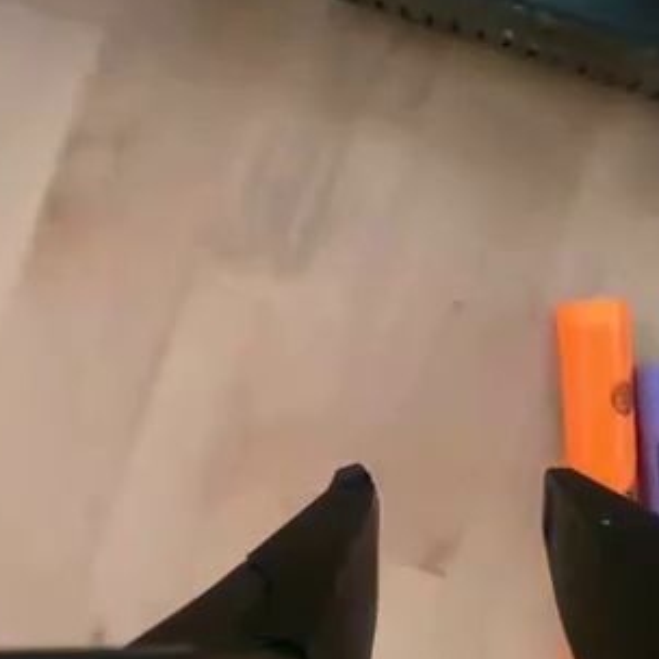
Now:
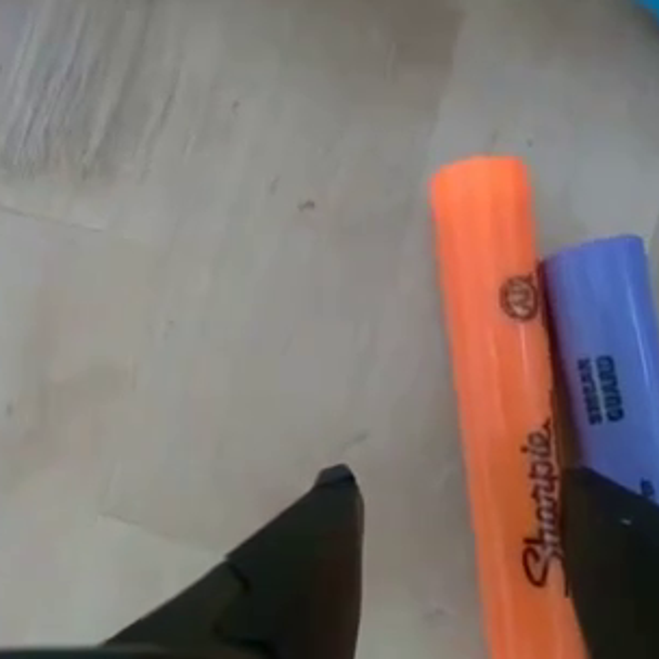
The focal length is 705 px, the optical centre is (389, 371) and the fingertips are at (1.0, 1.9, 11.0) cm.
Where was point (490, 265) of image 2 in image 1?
[603, 375]
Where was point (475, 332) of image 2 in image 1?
[590, 419]
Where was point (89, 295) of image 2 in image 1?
[284, 359]
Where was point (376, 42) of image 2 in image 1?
[515, 190]
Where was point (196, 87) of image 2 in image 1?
[376, 209]
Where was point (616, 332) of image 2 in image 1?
out of view
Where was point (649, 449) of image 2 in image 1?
out of view
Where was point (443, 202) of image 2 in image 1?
[566, 325]
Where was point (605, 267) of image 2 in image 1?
out of view
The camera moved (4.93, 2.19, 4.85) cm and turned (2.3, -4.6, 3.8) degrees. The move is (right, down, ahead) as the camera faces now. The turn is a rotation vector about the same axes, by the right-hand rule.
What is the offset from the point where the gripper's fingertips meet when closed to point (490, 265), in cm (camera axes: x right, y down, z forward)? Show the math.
In image 1: (603, 375)
Lens distortion: small
Corrected for the turn = (603, 375) rotated by (-2.3, 4.6, -3.8) degrees = (667, 387)
Shift in x = 667 - 490 = 177 px
Pixels from centre = 667 - 389 = 278 px
Depth = (focal length · move right - pixels from centre · move ahead) / shift = (705 · 4.93 - 278 · 4.85) / 177 = (3475.65 - 1348.3) / 177 = 2127.35 / 177 = 12.0 cm
Right of the camera = (x - centre x) · depth / focal length = (490 - 389) · 12.0 / 705 = 1.7 cm
Down from the camera = (y - centre y) · depth / focal length = (265 - 371) · 12.0 / 705 = -1.8 cm
Offset = (right, down, depth) - fingertips = (1.7, -1.8, 12.0) - (1.0, 1.9, 11.0) = (0.7, -3.7, 1.0) cm
If I closed now, would that point be between the fingertips? no
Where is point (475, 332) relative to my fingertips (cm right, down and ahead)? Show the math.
In image 1: (590, 419)
Lens distortion: small
Corrected for the turn = (590, 419) rotated by (-2.3, 4.6, -3.8) degrees = (657, 433)
Shift in x = 657 - 475 = 182 px
Pixels from centre = 657 - 389 = 268 px
Depth = (focal length · move right - pixels from centre · move ahead) / shift = (705 · 4.93 - 268 · 4.85) / 182 = (3475.65 - 1299.8) / 182 = 2175.85 / 182 = 12.0 cm
Right of the camera = (x - centre x) · depth / focal length = (475 - 389) · 12.0 / 705 = 1.5 cm
Down from the camera = (y - centre y) · depth / focal length = (332 - 371) · 12.0 / 705 = -0.7 cm
Offset = (right, down, depth) - fingertips = (1.5, -0.7, 12.0) - (1.0, 1.9, 11.0) = (0.5, -2.6, 1.0) cm
If I closed now, would that point be between the fingertips? no
